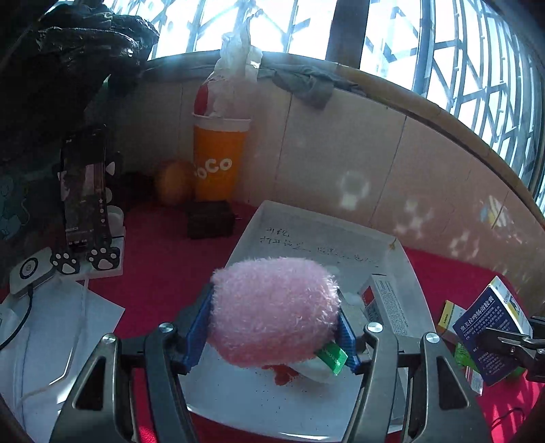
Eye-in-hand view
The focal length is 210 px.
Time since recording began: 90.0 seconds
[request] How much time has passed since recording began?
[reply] 90.0 seconds have passed since recording began.
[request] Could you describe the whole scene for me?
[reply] Two robot arms or grippers work over a table with a red covering, and a fluffy pink object is held above a large white tray. Boxes, an orange cup and a phone-like device sit around the tray. Behind them is a pale tiled wall with a curved ledge and bright windows with metal bars.
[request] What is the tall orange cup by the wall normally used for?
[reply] Holding drinks
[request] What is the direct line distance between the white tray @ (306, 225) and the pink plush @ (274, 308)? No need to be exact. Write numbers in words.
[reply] two hundred seventy-three millimetres
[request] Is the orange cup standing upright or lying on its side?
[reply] The orange cup is standing upright.
